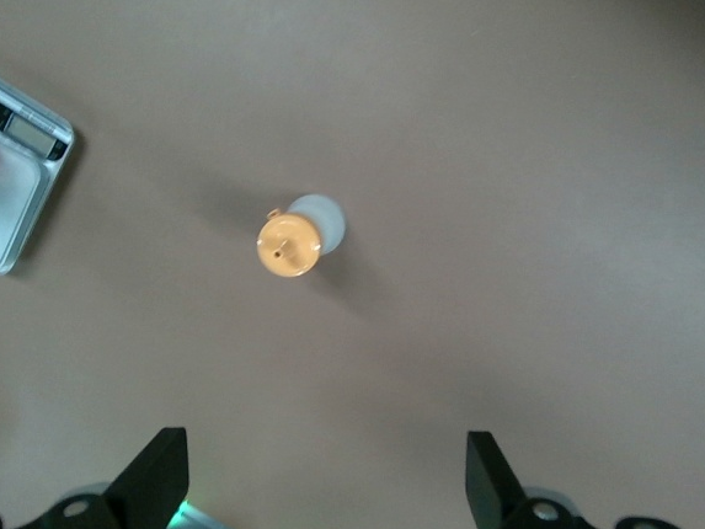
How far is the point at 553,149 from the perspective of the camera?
0.525 metres

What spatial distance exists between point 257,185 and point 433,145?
0.205 metres

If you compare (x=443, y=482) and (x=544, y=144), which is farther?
(x=443, y=482)

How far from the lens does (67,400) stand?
2.034 ft

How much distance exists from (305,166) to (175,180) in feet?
0.504

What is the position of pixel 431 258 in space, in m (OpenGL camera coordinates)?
(0.092, 0.006, -0.556)

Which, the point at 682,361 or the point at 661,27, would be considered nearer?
the point at 661,27

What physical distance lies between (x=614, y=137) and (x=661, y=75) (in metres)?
0.078

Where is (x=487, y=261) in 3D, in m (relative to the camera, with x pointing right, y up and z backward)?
(0.158, 0.004, -0.553)

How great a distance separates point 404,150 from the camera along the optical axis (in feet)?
1.755

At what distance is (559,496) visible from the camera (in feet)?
1.956

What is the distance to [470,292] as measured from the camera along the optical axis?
0.561 m

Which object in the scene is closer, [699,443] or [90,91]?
[90,91]

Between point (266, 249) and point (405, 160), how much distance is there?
8.55 inches

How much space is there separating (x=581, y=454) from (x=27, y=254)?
0.733 metres

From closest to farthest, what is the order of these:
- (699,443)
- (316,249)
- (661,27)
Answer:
(316,249) → (661,27) → (699,443)

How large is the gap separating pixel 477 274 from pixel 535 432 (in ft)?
0.716

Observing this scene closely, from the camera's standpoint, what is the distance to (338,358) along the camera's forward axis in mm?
587

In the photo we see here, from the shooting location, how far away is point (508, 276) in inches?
21.84

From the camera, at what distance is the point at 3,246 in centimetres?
54.6

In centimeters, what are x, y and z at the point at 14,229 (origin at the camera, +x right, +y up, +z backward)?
(-38.3, 4.0, -54.2)

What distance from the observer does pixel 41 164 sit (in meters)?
0.536

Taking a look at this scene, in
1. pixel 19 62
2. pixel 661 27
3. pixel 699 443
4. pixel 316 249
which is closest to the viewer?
pixel 316 249
